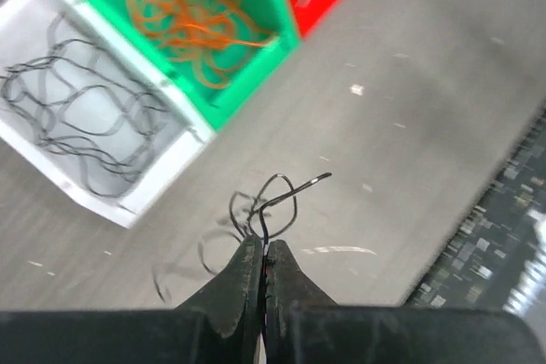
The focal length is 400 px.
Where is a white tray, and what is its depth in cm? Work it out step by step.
Pixel: (6, 41)
Opposite edges: (23, 157), (128, 44)
Size in pixels = √((128 − 23)² + (157 − 44)²) = 154 px
Physical size ≈ 11.9 cm
Depth = focal length × physical size ÷ size in pixels = 400 × 11.9 ÷ 154 = 30.9 cm
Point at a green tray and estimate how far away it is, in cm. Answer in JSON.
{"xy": [264, 6], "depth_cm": 35.6}
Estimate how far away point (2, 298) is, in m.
0.38
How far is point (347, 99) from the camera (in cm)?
43.5
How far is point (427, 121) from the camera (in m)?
0.45
